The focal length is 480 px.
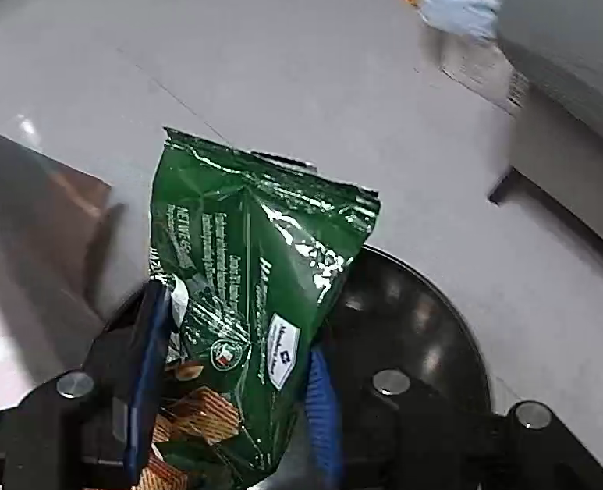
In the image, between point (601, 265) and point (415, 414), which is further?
point (601, 265)

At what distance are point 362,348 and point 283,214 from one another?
32 mm

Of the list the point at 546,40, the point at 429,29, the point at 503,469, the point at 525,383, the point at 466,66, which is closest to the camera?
the point at 503,469

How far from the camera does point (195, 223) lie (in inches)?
4.14

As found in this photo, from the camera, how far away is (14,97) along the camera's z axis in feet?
3.388

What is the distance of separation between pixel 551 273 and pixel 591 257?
3.52 inches

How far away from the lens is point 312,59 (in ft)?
3.282

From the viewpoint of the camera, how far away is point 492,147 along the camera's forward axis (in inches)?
33.00

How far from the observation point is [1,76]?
1.092 m

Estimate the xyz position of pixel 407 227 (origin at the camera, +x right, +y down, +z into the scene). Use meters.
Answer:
(0.173, -0.026, 0.772)

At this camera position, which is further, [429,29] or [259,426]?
[429,29]

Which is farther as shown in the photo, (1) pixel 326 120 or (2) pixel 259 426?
(1) pixel 326 120

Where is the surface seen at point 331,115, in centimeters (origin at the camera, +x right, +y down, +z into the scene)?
(6.0, -25.0, 91.0)

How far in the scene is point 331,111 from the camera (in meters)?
0.912

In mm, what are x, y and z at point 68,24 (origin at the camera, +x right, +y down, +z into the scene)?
(-683, -640, 1188)

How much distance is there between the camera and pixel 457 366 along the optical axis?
25.7 cm

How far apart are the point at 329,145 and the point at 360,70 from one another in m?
0.225

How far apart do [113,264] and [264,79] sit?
501mm

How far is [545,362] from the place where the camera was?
0.640 m

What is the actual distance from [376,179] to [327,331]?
74.4cm

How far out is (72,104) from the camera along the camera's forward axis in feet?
3.254

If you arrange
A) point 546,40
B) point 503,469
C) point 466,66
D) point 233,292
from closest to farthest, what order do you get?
1. point 503,469
2. point 233,292
3. point 546,40
4. point 466,66

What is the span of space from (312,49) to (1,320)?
0.922 m
